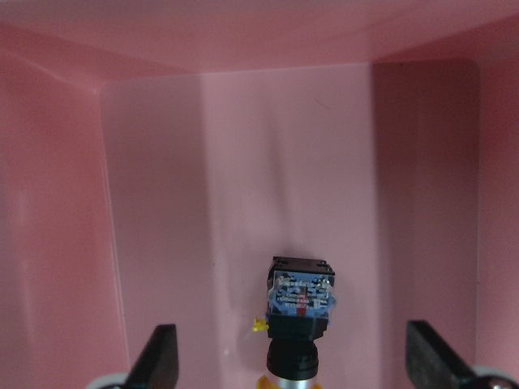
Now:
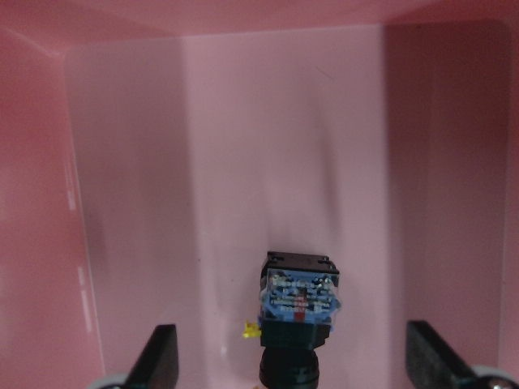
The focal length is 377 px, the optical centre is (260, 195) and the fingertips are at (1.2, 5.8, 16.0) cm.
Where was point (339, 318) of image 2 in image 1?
[335, 313]
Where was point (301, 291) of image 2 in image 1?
[302, 290]
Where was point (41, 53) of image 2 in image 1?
[81, 90]
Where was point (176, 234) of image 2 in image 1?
[194, 242]
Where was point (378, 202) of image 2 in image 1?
[368, 212]
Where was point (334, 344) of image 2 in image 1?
[331, 336]
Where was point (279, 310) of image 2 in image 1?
[283, 307]
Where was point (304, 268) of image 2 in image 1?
[305, 270]
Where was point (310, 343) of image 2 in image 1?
[310, 334]
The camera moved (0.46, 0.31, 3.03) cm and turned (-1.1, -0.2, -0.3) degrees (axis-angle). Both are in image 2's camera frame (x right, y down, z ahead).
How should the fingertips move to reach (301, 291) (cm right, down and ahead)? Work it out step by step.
Same point in image 1: (302, 290)
Lens distortion: small
Without the rotation = (302, 290) rotated by (1.1, 0.2, 0.3) degrees = (303, 283)
Shift in y = 283 - 291 = -8 px, too small to triangulate
Depth ~ 16.9 cm
Right of the camera = (x - centre x) * depth / focal length = (301 - 260) * 16.9 / 377 = 1.8 cm
Down from the camera = (y - centre y) * depth / focal length = (291 - 195) * 16.9 / 377 = 4.3 cm
From the fingertips = (right, down, depth) - fingertips = (1.8, 4.3, 16.9) - (1.2, 5.8, 16.0) = (0.6, -1.5, 0.9) cm
If I closed now, would that point be between the fingertips? maybe
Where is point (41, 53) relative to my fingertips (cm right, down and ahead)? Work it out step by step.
Same point in image 1: (81, 90)
Lens distortion: small
Without the rotation = (81, 90) rotated by (1.1, 0.2, 0.3) degrees = (82, 81)
Shift in x = 82 - 41 = 41 px
Pixels from centre = 82 - 260 = -178 px
Depth = (focal length * move right - pixels from centre * move ahead) / shift = (377 * 0.46 - (-178) * 3.03) / 41 = (173.42 - (-539.34)) / 41 = 712.76 / 41 = 17.4 cm
Right of the camera = (x - centre x) * depth / focal length = (41 - 260) * 17.4 / 377 = -10.1 cm
Down from the camera = (y - centre y) * depth / focal length = (53 - 195) * 17.4 / 377 = -6.6 cm
From the fingertips = (right, down, depth) - fingertips = (-10.1, -6.6, 17.4) - (1.2, 5.8, 16.0) = (-11.3, -12.4, 1.4) cm
If I closed now, would that point be between the fingertips? no
